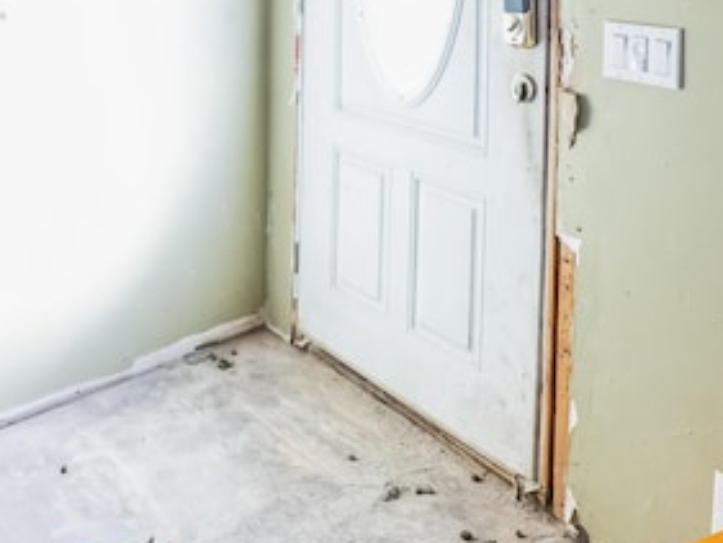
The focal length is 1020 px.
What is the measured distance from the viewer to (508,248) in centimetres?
239

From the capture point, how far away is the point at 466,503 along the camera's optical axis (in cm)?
242

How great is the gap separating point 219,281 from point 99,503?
963mm

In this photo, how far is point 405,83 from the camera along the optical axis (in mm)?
2626

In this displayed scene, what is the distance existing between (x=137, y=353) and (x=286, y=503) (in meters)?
0.83

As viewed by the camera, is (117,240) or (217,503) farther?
(117,240)

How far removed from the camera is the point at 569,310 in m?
2.22

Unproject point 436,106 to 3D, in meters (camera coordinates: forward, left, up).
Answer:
(2.54, -0.18, 0.41)

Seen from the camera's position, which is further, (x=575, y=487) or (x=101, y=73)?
(x=101, y=73)

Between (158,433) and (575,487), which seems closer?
(575,487)

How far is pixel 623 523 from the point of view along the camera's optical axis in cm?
216

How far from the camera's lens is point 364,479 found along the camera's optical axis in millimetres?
2509

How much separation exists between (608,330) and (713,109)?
518 mm

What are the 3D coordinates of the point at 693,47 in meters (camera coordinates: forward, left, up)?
(1.84, -0.59, 0.40)

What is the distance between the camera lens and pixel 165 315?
3060 mm

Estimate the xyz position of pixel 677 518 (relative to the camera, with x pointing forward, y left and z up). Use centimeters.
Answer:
(204, -61, -47)

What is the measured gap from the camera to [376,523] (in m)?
2.33

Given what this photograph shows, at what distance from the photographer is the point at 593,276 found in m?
2.14

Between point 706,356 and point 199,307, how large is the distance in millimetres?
1666

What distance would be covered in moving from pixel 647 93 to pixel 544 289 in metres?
0.54

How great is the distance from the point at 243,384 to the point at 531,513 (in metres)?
0.96
